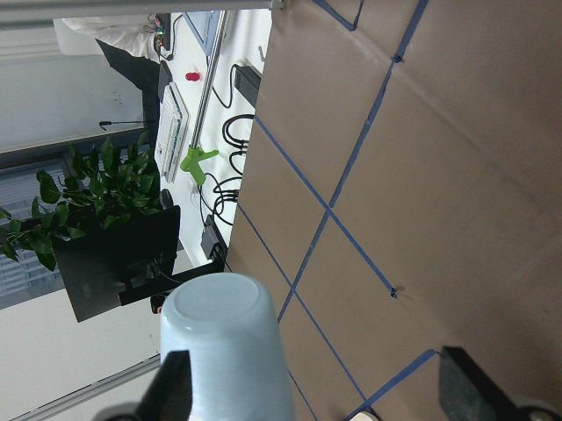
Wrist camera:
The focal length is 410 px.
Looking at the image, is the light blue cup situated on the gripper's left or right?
left
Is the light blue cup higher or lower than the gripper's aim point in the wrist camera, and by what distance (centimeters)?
0.3 up
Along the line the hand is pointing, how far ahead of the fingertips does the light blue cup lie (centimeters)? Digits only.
3.5
